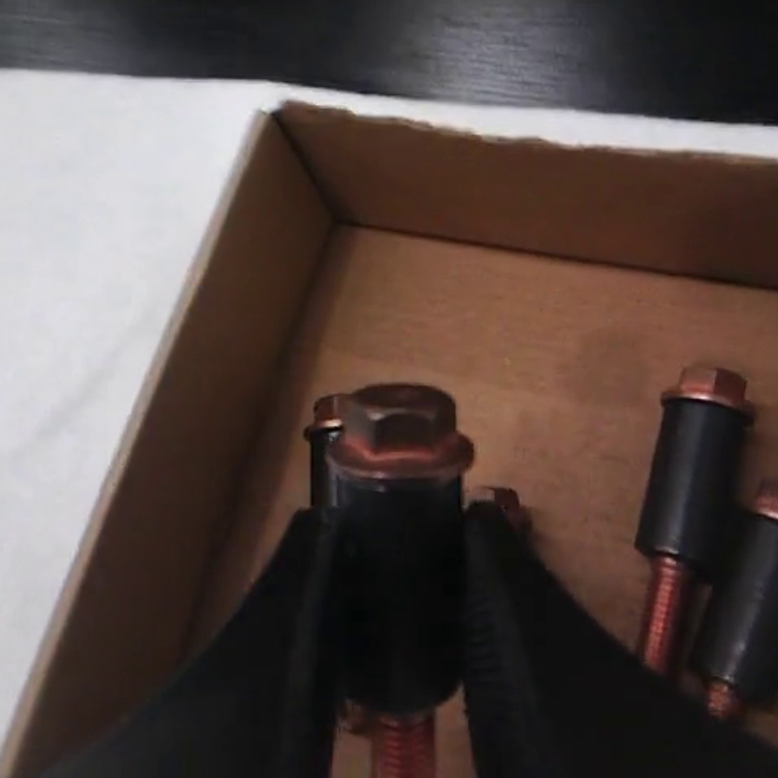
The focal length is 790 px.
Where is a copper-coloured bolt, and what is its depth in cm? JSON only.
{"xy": [399, 436], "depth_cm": 10.2}
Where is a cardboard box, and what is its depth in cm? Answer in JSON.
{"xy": [537, 279], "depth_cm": 22.8}
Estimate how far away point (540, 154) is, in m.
0.19
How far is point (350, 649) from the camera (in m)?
0.11
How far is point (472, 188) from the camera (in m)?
0.21
